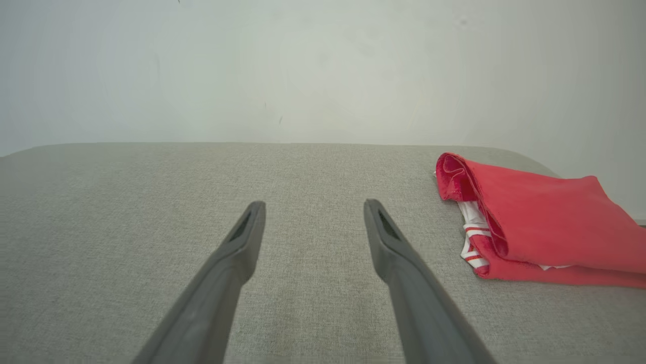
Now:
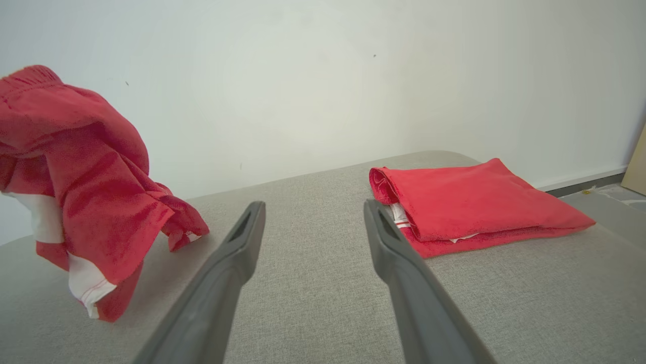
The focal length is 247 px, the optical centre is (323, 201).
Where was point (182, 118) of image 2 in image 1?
[231, 51]
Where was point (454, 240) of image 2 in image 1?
[545, 267]
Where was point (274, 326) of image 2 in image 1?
[305, 318]
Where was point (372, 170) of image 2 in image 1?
[445, 155]
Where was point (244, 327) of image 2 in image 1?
[267, 309]
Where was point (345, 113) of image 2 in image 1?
[410, 85]
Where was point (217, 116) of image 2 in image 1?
[268, 57]
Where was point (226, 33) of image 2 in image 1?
out of view
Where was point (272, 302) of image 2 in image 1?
[305, 286]
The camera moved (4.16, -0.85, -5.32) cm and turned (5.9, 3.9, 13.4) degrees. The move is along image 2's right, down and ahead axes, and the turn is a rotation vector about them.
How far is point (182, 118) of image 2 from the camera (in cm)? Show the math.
Same point in image 1: (231, 51)
Lens distortion: small
With the camera's turn undone = (231, 51) rotated by (-5.9, -3.9, -13.4) degrees = (188, 106)
Parallax in y = 106 - 118 = -12 px
Pixels from centre = 106 - 201 = -95 px
Depth = (focal length * move down - pixels from centre * move ahead) / parallax = (247 * (-0.85) - (-95) * (-5.32)) / (-12) = (-209.95 - 505.4) / (-12) = -715.35 / (-12) = 59.6 cm
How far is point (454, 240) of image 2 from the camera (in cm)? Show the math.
Same point in image 1: (545, 267)
Lens distortion: too large to triangulate
Depth ~ 25.7 cm
